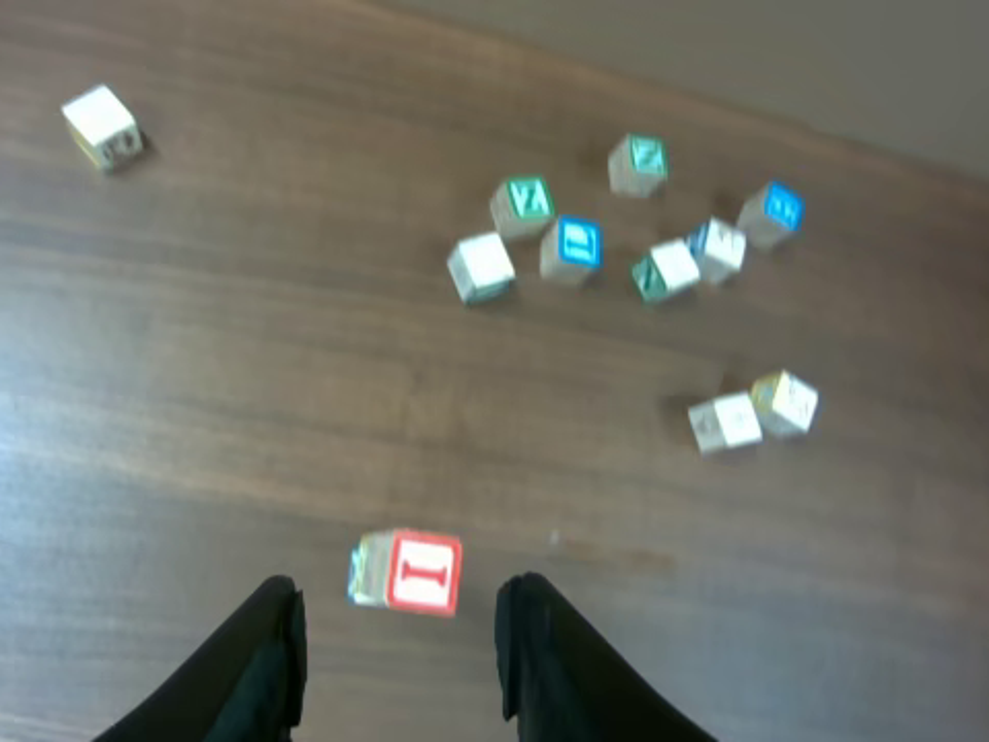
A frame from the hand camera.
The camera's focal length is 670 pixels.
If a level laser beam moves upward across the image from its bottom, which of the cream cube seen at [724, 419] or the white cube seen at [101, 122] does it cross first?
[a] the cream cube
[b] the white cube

[a]

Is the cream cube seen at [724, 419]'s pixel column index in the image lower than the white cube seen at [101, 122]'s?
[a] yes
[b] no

[b]

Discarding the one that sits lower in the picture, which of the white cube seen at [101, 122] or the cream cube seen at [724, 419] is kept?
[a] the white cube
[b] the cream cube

[a]

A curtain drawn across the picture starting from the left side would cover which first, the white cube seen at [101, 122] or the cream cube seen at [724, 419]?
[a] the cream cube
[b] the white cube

[b]

